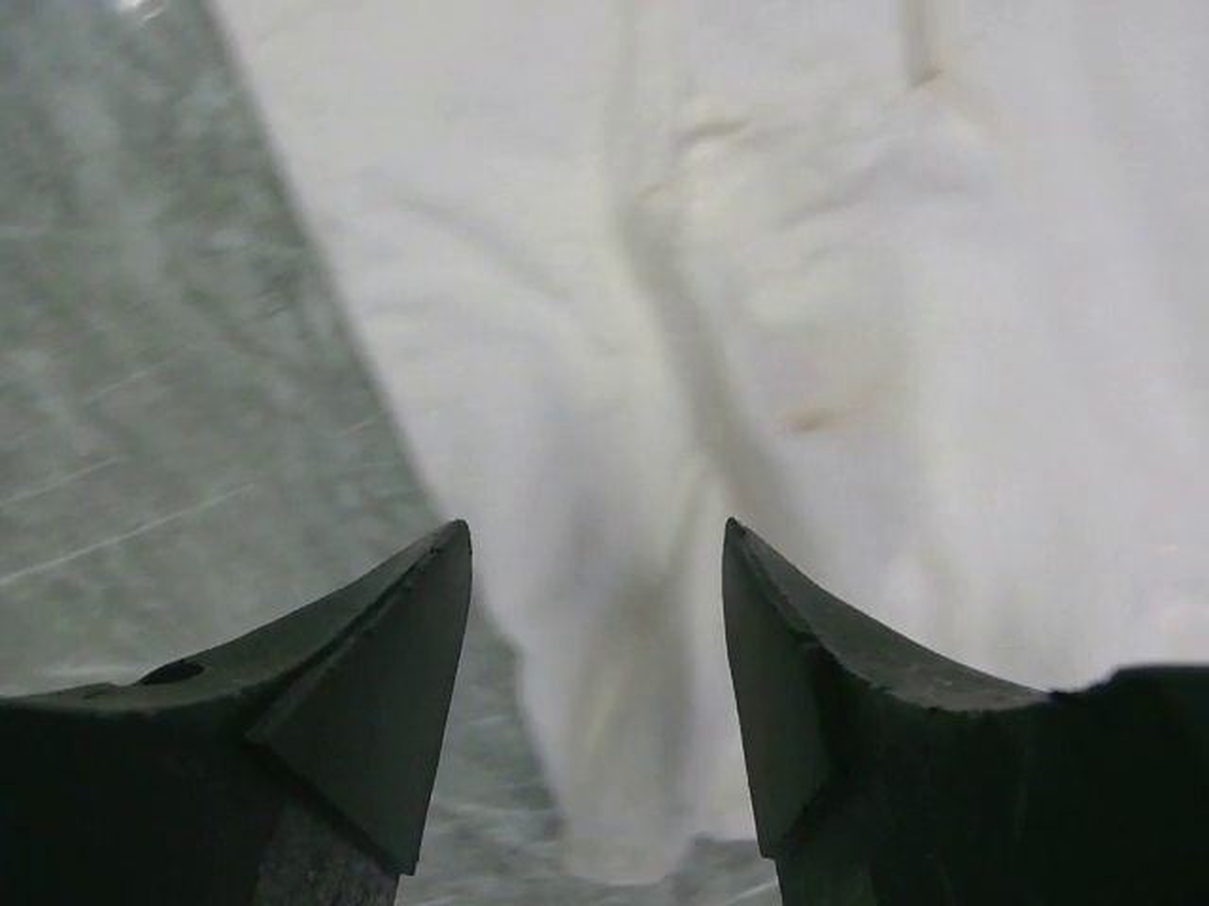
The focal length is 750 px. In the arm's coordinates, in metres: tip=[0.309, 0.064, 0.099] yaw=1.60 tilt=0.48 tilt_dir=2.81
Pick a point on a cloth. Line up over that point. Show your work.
Cloth: pixel (841, 274)
Going straight down, the gripper lands at: (551, 390)
Offset right in the picture: about 0.092 m
Offset up in the picture: about 0.032 m
Picture right, in the arm's axes = (cos(yaw), sin(yaw)) = (cos(1.60), sin(1.60)) = (-0.029, 1.000)
Picture up, in the arm's axes = (-sin(yaw), cos(yaw)) = (-1.000, -0.029)
Move = offset right * picture right + offset up * picture up = 0.092 * (-0.029, 1.000) + 0.032 * (-1.000, -0.029) = (-0.035, 0.091) m
New position = tip + move = (0.309, 0.064) + (-0.035, 0.091) = (0.274, 0.155) m
Length of the move = sqrt((-0.035)^2 + 0.091^2) = 0.097 m
Lined up before moving (within 0.02 m)? 0.097 >= 0.02, so no
